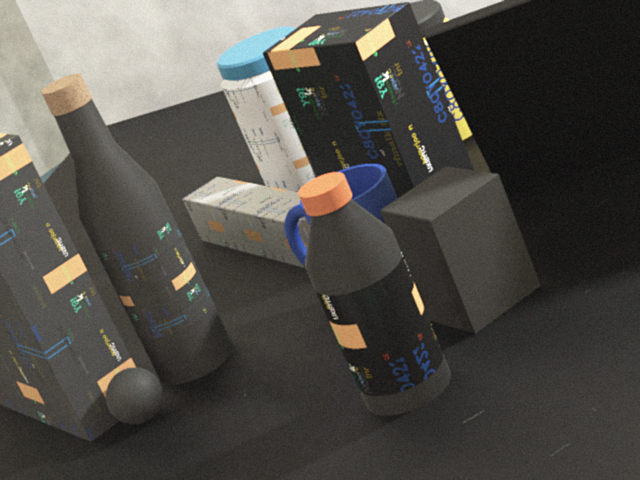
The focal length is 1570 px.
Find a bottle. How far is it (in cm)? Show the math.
Position in the image: (138, 243)
Edge pixels: (58, 80), (204, 374)
Size in the image = sqrt((204 - 58)^2 + (374 - 80)^2) = 328 px
True size ≈ 23.4 cm
Depth = focal length * true size / size in the image = 1570 * 23.4 / 328 = 112.0 cm
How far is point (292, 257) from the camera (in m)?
1.242
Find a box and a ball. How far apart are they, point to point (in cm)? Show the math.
Box: pixel (462, 247), depth ≈ 101.5 cm
Ball: pixel (134, 395), depth ≈ 108.1 cm
Difference across the image ≈ 24.3 cm
Depth difference = 108.1 - 101.5 = 6.6 cm
Straight-line distance = sqrt(difference across the image^2 + depth difference^2) = sqrt(24.3^2 + 6.6^2) = 25.2 cm
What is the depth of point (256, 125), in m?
1.307
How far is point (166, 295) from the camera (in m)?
1.109
